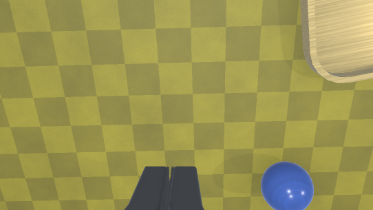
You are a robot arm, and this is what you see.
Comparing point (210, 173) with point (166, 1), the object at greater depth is point (210, 173).
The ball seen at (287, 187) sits 21.3 cm from the camera.
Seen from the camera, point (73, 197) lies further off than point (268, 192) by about 4.7 cm.
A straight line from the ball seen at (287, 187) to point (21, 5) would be 24.3 cm long.
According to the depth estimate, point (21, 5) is 20.5 cm from the camera.
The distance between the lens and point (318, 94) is 22.4 cm.
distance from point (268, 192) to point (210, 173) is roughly 5.6 cm
